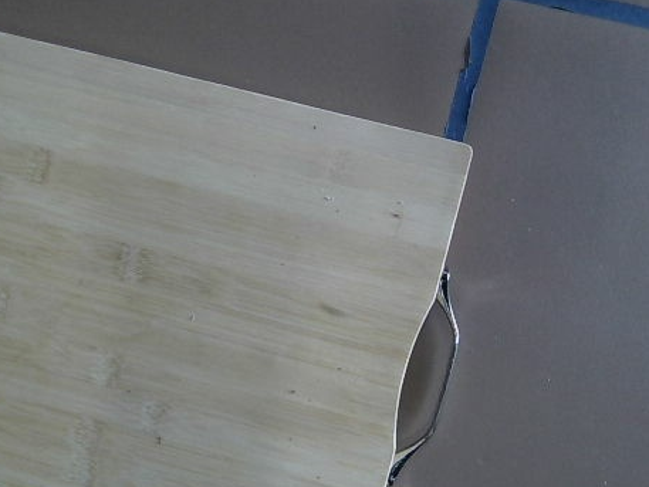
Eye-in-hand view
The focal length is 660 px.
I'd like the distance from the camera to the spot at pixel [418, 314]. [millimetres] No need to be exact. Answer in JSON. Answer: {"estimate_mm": 341}
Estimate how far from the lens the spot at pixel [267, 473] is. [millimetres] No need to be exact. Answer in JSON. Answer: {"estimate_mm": 345}
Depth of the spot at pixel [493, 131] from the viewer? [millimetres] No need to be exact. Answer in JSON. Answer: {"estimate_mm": 351}
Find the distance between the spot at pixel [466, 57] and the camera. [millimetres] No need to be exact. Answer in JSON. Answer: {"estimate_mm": 352}
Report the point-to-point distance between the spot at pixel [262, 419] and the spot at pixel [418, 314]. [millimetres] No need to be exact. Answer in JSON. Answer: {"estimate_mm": 100}
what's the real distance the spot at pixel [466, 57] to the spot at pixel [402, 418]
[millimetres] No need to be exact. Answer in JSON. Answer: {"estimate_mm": 195}
